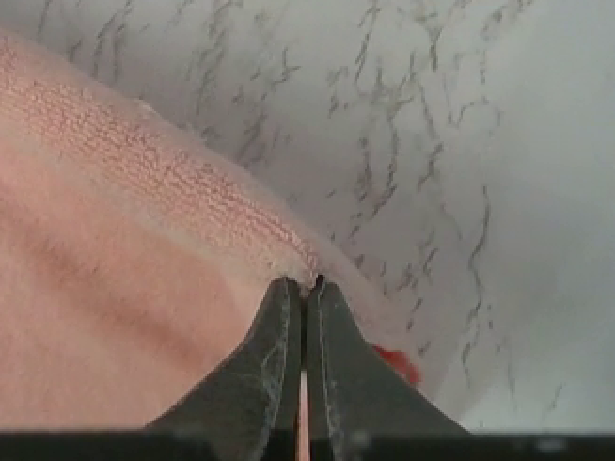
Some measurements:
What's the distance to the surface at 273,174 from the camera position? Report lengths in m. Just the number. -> 0.291
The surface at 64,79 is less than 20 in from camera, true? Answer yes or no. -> Yes.
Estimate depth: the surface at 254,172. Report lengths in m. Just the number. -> 0.294
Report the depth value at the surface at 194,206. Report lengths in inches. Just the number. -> 6.9
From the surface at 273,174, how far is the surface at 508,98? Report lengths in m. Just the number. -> 0.094
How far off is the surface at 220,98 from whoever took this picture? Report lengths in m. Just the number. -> 0.305
